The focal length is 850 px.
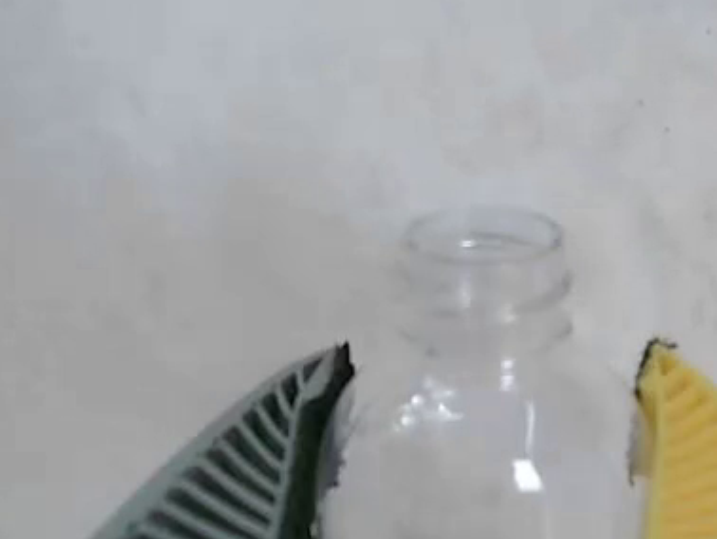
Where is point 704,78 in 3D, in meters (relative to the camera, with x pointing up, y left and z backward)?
(0.033, -0.061, -0.144)

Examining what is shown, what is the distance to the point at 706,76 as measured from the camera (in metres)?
0.144

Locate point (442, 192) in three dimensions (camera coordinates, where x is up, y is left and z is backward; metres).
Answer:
(0.014, -0.016, -0.158)

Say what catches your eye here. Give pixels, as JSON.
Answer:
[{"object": "uncapped bottle", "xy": [484, 279]}]

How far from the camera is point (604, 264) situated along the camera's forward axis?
0.153 meters

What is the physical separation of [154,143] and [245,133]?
0.063 ft

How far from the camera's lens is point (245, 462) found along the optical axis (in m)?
0.104

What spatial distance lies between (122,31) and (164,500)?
0.107 metres

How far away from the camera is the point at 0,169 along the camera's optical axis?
18.2cm

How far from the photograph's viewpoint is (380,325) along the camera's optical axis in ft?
0.536

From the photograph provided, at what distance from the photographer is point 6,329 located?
18.5cm

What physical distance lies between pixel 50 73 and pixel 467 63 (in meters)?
0.084

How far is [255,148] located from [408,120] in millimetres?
31

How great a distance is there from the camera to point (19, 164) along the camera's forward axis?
18.1cm

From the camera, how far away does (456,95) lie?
15.7cm
